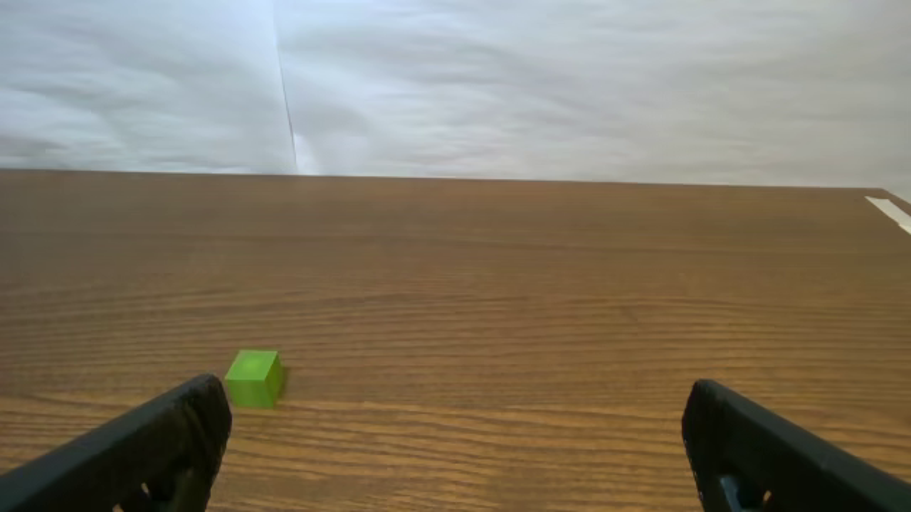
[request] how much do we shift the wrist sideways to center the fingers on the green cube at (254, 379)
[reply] Approximately 5.2 inches to the left.
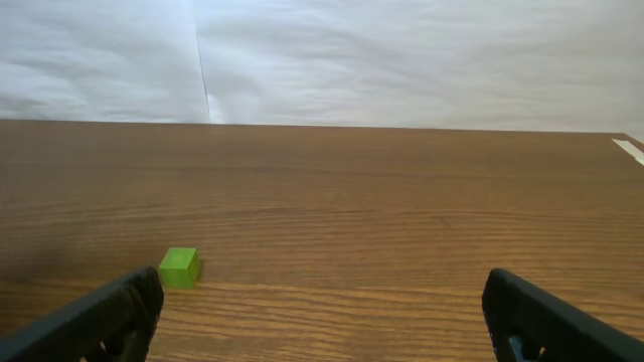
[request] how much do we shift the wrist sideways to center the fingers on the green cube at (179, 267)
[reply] Approximately 5.2 inches to the left.
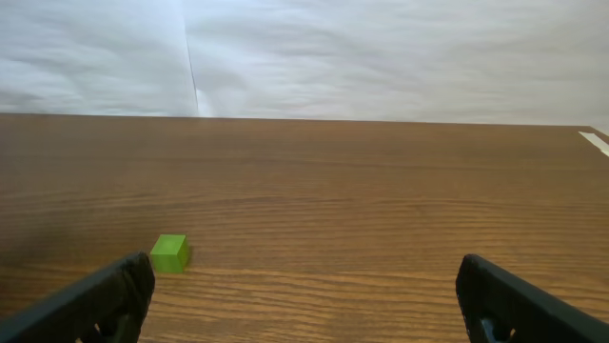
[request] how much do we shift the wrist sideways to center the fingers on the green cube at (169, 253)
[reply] Approximately 5.2 inches to the left.
